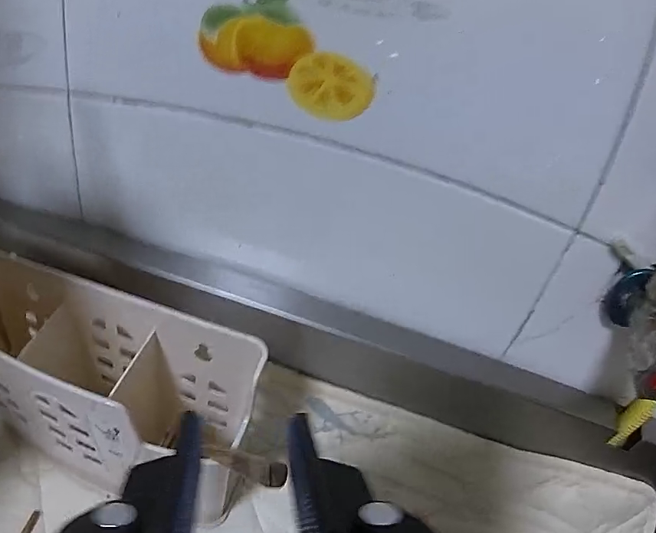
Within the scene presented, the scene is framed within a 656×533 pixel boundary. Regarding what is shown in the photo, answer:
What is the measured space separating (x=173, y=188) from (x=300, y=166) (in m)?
0.092

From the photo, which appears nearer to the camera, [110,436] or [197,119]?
[110,436]

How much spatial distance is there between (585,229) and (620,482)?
0.220m

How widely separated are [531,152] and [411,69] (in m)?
0.075

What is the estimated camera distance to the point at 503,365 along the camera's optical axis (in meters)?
0.309

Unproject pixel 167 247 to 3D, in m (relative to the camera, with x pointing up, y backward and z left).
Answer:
(0.015, -0.333, 0.117)

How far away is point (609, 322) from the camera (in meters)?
0.271

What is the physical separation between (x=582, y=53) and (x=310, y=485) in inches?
8.87

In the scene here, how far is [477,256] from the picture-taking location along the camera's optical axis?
27.5cm

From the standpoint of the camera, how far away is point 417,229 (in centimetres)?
27.6

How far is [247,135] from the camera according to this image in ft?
0.873

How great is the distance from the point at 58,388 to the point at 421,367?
21.9 cm

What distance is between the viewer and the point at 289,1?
0.215 meters

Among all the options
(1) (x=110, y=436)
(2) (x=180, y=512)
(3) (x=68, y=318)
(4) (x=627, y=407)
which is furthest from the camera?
(4) (x=627, y=407)

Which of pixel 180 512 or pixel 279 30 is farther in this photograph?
pixel 279 30

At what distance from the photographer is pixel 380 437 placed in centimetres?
32.9

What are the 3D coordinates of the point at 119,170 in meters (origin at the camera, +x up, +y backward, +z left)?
(0.070, -0.301, 0.142)

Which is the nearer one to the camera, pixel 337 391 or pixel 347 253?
pixel 347 253

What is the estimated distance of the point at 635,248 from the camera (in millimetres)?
239

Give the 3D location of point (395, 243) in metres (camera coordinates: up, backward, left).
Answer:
(0.014, -0.285, -0.041)

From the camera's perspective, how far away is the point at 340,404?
325 mm

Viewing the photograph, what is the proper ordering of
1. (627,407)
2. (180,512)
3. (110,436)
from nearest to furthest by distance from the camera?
(180,512) < (110,436) < (627,407)
